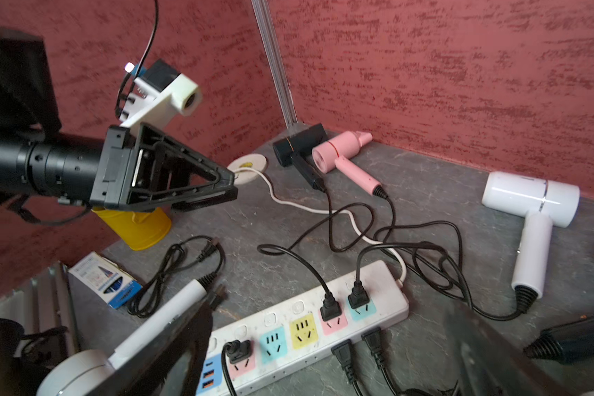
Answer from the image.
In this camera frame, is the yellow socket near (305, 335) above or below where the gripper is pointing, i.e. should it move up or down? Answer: down
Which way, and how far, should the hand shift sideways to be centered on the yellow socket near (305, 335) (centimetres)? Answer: left 3.1
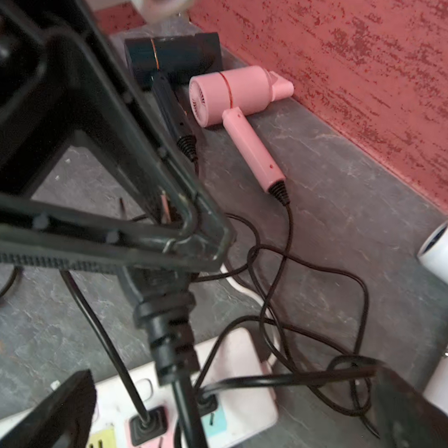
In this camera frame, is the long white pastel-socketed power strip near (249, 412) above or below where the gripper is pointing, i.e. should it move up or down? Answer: down
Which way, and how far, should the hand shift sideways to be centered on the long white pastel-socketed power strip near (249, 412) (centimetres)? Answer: right 1.1
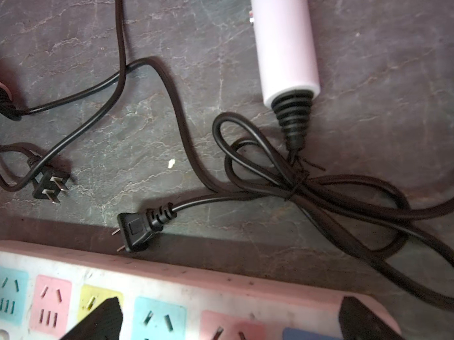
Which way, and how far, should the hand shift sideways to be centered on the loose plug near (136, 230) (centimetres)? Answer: left 6.5
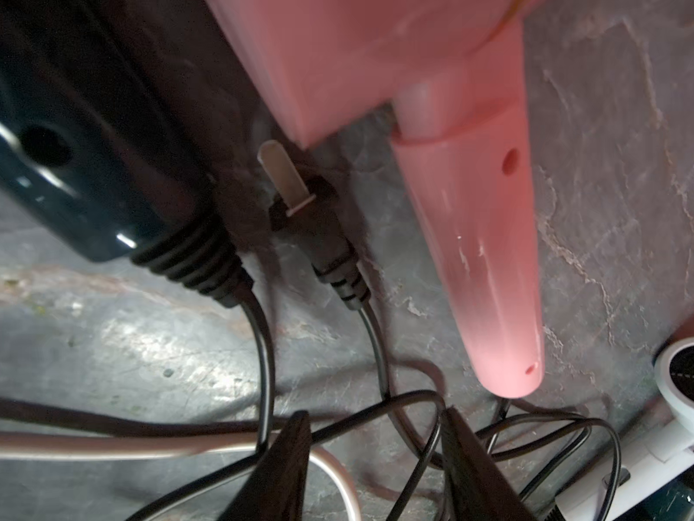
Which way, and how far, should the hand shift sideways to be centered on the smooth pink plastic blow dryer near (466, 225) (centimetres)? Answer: right 2.4
